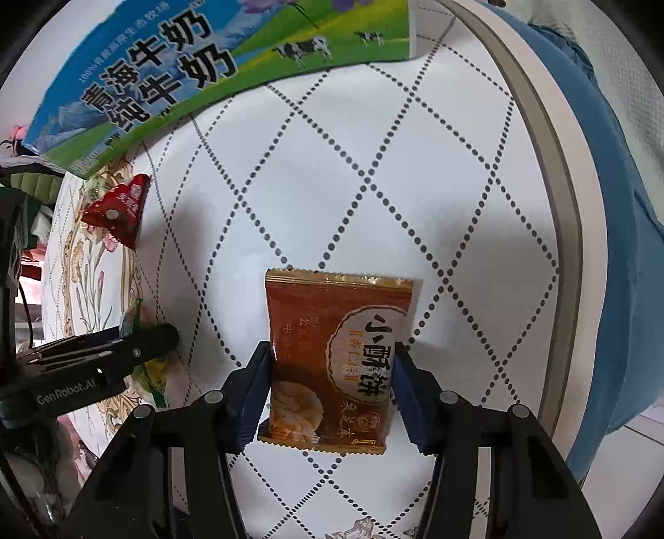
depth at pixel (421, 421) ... 3 inches
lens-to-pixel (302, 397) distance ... 4 inches
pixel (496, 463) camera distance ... 2 inches
